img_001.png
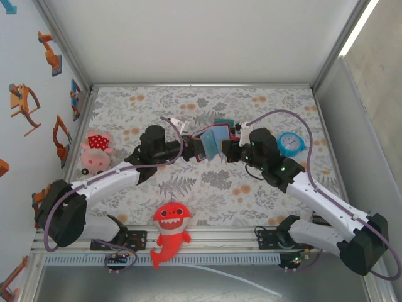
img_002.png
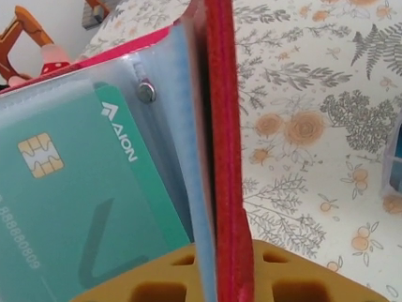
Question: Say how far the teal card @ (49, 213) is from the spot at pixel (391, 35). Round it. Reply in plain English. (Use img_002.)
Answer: The distance of the teal card @ (49, 213) from the spot at pixel (391, 35) is about 15 in.

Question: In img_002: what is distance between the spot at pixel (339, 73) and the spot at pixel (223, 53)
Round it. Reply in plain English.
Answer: Taking depth into account, the spot at pixel (339, 73) and the spot at pixel (223, 53) are 15 in apart.

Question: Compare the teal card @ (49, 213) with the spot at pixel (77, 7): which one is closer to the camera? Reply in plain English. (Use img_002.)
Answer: In the comparison between the teal card @ (49, 213) and the spot at pixel (77, 7), the closer to the camera is the teal card @ (49, 213).

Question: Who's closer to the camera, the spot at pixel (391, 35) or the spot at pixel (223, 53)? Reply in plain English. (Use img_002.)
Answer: Of the spot at pixel (391, 35) and the spot at pixel (223, 53), nearest the camera position is the spot at pixel (223, 53).

